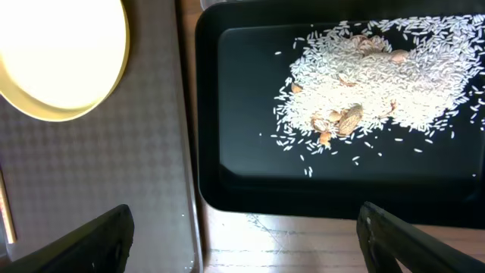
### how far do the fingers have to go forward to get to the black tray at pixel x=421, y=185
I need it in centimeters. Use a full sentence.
To be level with the black tray at pixel x=421, y=185, the gripper must still advance 12.2 centimeters.

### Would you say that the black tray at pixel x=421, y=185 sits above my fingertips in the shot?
Yes.

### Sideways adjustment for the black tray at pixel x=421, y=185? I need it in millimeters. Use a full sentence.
To line the gripper up with the black tray at pixel x=421, y=185, it needs to move 174 millimeters right.

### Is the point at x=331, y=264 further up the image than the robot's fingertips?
No.

